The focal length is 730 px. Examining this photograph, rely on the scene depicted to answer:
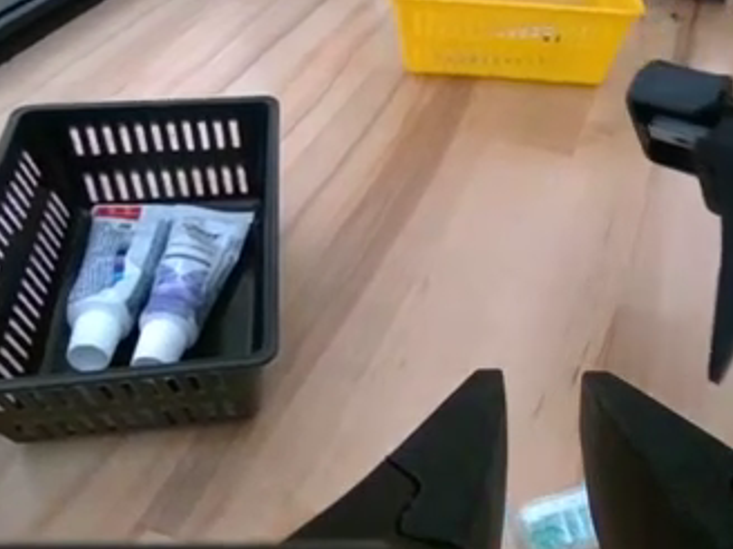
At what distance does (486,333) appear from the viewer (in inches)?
12.28

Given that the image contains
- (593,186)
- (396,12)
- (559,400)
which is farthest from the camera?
(396,12)

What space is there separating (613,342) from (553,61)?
0.21 meters

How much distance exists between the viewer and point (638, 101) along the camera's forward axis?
0.24 meters

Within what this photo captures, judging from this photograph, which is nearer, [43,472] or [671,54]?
[43,472]

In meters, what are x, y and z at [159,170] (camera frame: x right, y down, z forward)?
(-0.095, -0.049, 0.361)

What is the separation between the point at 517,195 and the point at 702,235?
0.324 feet

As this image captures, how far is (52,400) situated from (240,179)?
146 millimetres

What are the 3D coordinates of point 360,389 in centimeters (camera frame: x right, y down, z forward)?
(-0.1, 4.6, 29.5)

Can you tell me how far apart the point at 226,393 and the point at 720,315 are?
0.17m

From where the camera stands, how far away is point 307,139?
1.358 feet

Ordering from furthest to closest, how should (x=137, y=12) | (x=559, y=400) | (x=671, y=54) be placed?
(x=137, y=12)
(x=671, y=54)
(x=559, y=400)

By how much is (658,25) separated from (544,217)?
0.25 metres

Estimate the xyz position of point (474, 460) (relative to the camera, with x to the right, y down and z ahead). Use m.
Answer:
(0.011, 0.020, 0.075)

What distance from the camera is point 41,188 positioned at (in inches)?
13.49

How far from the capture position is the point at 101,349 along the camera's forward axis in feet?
0.94

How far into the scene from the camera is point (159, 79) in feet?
1.51

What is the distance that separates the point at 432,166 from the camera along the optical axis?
0.40 meters

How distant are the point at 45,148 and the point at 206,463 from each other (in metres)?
0.17

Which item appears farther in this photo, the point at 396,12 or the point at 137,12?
the point at 137,12

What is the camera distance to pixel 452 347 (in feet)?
1.01

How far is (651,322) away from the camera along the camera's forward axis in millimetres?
314

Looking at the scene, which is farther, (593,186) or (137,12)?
(137,12)
